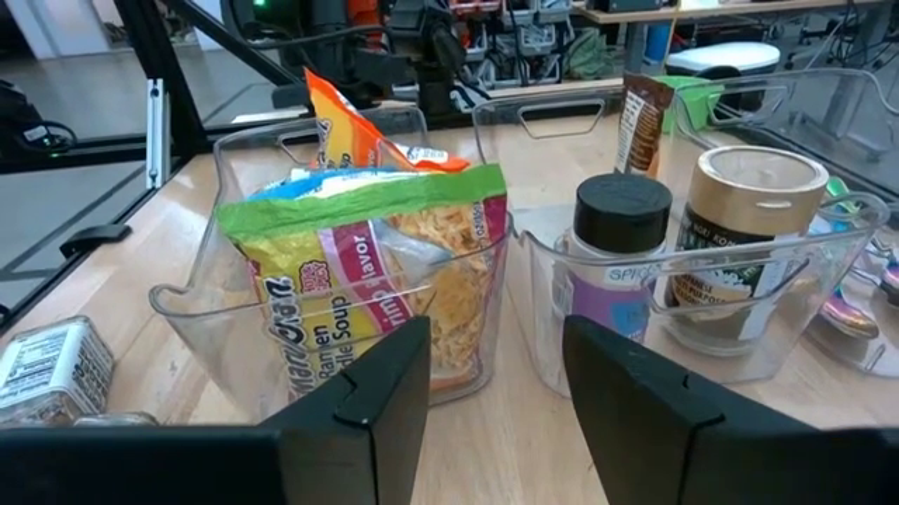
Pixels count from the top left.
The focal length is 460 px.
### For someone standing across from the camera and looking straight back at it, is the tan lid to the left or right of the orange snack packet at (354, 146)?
Left.

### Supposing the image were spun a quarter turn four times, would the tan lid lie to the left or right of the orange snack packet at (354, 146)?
Right.

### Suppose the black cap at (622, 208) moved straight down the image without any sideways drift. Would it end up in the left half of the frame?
No.

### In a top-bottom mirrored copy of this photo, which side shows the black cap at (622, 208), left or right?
Right.

